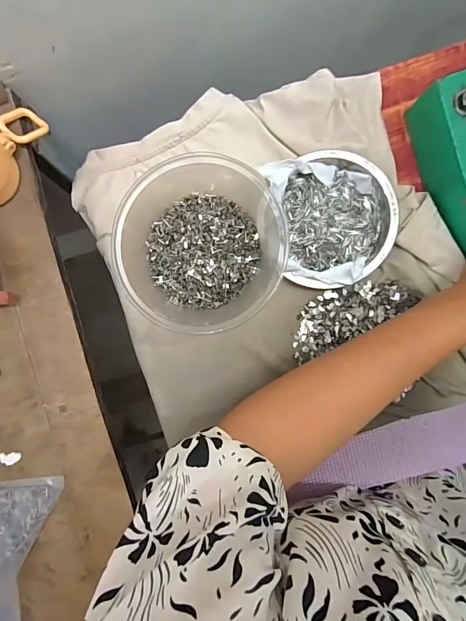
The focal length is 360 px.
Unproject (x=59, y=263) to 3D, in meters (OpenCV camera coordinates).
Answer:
(-0.168, -0.045, 0.328)

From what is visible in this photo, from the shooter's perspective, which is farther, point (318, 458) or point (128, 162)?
point (128, 162)

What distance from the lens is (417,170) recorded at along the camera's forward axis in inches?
14.54

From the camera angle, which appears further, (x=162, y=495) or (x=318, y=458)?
(x=318, y=458)

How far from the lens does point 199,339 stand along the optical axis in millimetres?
353

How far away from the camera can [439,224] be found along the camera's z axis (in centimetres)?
34.0

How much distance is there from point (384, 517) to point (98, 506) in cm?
25.2

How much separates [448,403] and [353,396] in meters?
0.161

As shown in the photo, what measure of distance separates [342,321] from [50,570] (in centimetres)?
37.3

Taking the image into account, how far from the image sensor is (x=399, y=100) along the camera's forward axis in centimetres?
37.2

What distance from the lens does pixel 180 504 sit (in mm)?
215

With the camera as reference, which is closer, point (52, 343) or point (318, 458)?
point (318, 458)

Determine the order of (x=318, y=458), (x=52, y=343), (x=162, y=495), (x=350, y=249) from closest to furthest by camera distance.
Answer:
(x=162, y=495)
(x=318, y=458)
(x=52, y=343)
(x=350, y=249)

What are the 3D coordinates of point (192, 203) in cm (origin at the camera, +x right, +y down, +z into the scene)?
(-4.0, -10.0, 33.3)

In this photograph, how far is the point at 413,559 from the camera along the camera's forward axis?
0.755 feet

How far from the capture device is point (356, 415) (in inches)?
10.41

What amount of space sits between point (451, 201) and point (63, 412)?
410 mm

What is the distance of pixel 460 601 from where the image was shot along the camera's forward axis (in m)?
0.211

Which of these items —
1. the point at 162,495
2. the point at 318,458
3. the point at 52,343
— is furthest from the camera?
the point at 52,343

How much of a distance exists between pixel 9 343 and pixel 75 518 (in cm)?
18.2

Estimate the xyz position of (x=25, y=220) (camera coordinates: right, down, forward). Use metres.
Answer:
(-0.199, -0.086, 0.324)

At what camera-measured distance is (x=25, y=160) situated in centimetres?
32.2

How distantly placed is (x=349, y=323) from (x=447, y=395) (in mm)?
116
